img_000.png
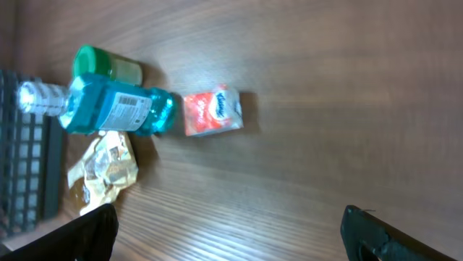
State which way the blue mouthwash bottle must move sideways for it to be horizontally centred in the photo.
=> Right
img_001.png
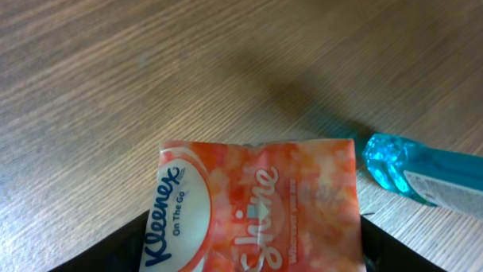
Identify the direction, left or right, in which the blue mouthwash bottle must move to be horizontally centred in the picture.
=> Left
